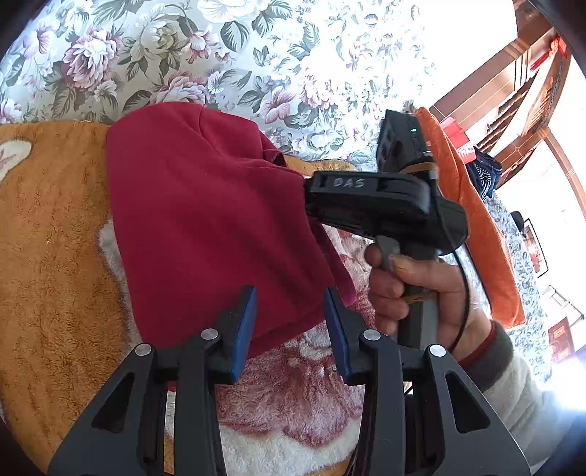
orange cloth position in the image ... (479,227)
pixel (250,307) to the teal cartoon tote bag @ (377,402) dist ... no teal cartoon tote bag in this image
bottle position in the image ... not in the image
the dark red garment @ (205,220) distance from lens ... 0.142 m
